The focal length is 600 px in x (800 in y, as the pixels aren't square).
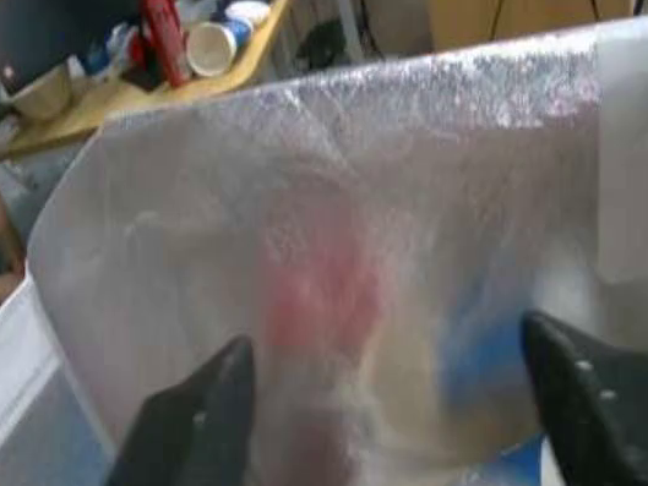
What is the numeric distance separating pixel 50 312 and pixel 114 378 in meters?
0.04

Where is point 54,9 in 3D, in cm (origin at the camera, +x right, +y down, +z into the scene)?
(-50.8, -33.0, 116.9)

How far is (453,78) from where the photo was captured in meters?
0.27

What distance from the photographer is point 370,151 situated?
0.933ft

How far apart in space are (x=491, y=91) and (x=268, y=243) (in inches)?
4.84

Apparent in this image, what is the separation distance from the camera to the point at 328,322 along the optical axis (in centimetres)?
31.8

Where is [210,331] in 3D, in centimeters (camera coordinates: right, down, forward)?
(-6.3, 3.7, 33.1)

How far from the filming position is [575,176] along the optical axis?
0.26 meters

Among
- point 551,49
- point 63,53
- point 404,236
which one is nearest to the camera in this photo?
point 551,49

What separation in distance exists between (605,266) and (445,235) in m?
0.07

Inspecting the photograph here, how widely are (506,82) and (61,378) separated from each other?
0.798 ft

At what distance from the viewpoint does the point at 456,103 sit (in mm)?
269

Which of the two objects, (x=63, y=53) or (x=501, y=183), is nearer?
(x=501, y=183)

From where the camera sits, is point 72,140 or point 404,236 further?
point 72,140

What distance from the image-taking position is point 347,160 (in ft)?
0.95

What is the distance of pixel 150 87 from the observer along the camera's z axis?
4.240 ft

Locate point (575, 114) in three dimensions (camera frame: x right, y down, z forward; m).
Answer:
(0.108, -0.041, 0.257)

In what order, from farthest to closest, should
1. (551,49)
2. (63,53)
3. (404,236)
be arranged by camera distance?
(63,53) > (404,236) > (551,49)

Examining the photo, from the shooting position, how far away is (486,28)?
148.0cm

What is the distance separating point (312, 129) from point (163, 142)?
0.08 m

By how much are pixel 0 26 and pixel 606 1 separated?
50.57 inches

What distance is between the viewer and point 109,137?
1.021 ft
